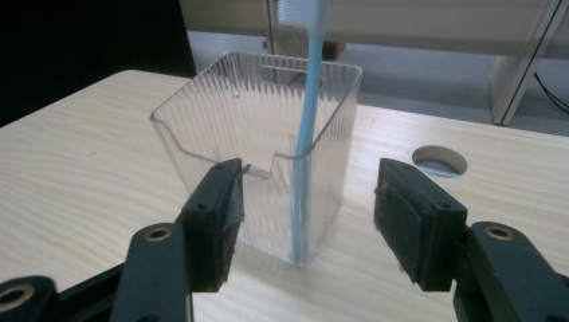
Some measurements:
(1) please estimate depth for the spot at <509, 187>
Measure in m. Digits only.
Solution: 0.253
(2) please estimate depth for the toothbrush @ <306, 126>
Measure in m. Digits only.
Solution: 0.158
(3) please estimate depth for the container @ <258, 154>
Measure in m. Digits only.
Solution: 0.273
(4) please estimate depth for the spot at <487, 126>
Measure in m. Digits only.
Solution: 0.324
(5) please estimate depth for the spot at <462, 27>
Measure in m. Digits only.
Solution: 1.234
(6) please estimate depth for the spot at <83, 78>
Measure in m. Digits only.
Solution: 1.223
